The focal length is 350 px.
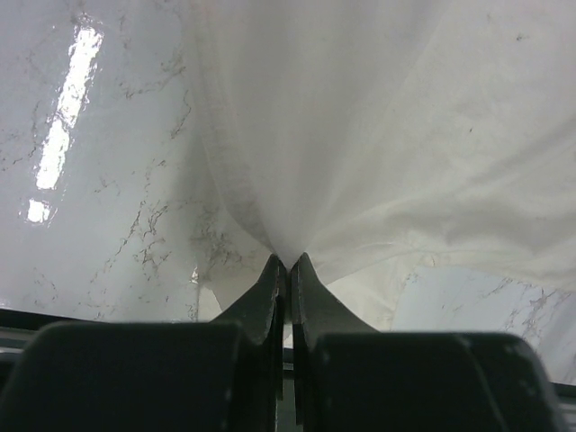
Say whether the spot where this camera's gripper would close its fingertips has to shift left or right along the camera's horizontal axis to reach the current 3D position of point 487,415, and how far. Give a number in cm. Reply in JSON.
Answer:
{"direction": "right", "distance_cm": 1.8}

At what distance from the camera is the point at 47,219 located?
0.201 m

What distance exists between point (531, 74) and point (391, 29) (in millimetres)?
142

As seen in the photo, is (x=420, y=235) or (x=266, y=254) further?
(x=420, y=235)

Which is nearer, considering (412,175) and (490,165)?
(412,175)

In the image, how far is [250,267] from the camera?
263mm

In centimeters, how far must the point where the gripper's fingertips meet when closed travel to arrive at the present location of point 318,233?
11.6

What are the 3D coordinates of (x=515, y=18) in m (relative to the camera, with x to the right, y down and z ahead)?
(0.164, -0.147, 0.258)

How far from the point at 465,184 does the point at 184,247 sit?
0.767 feet

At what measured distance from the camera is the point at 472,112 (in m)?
0.274

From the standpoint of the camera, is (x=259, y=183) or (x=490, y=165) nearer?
(x=259, y=183)

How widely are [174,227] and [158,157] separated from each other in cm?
4.7

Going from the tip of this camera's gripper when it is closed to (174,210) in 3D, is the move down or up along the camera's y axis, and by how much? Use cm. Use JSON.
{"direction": "up", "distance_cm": 2.3}

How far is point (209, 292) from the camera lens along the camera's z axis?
0.851 ft

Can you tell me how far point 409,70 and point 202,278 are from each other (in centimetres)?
20.6

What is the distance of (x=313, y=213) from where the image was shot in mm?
257

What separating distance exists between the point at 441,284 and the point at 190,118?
0.922ft

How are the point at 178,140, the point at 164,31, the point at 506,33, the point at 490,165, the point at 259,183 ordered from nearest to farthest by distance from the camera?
the point at 164,31, the point at 178,140, the point at 259,183, the point at 506,33, the point at 490,165

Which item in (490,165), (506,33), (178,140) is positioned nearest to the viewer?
(178,140)

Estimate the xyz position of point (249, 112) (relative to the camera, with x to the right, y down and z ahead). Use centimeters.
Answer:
(-2.7, -6.5, 21.8)

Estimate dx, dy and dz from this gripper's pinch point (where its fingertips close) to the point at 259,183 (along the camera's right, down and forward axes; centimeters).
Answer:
(-2.1, -4.1, 8.6)

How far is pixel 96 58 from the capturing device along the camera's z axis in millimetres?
180

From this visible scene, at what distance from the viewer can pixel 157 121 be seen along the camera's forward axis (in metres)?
0.202

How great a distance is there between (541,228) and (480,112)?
163 mm

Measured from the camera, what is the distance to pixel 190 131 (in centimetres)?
21.0

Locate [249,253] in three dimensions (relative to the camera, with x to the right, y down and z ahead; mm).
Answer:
(-32, 26, 258)

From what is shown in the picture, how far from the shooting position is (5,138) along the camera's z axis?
0.180 metres
